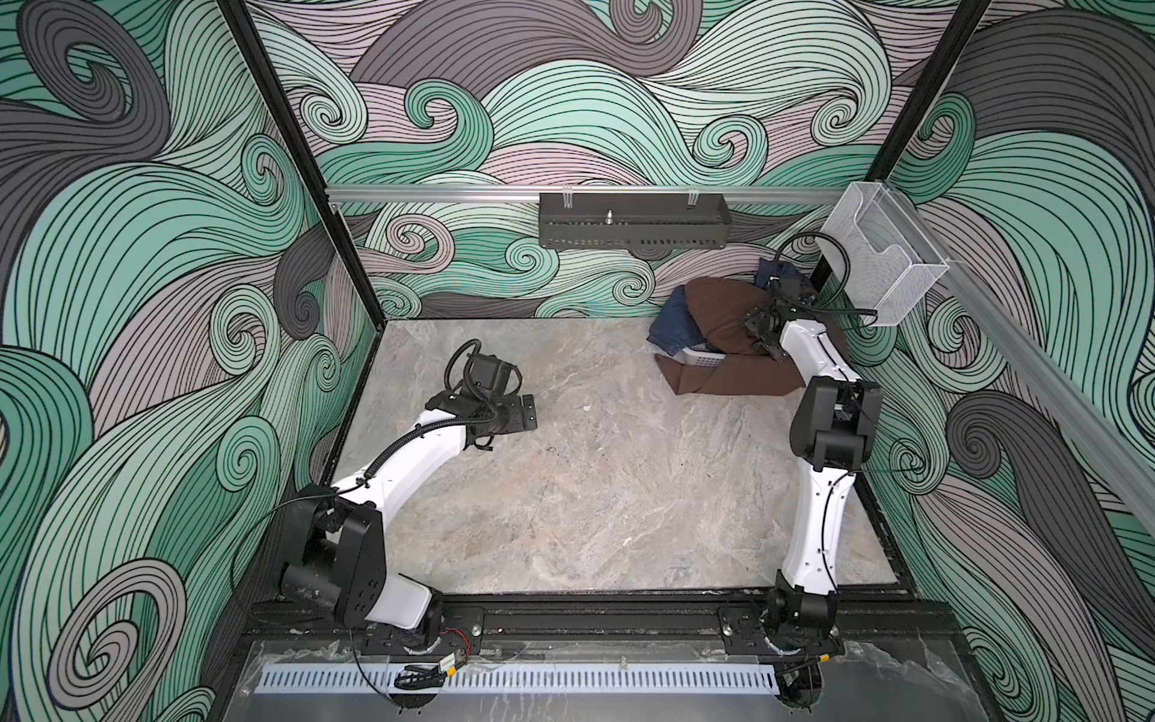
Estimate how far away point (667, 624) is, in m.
0.77
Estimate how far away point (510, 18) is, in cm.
76.2
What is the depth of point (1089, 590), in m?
0.58
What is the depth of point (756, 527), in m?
0.88
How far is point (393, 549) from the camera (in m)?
0.84
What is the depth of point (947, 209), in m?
0.80
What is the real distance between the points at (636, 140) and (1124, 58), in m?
0.67
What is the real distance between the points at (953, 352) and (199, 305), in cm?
126.0
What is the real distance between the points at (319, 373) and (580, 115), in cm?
79.5
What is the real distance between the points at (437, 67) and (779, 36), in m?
0.62
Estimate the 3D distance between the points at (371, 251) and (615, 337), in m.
0.68
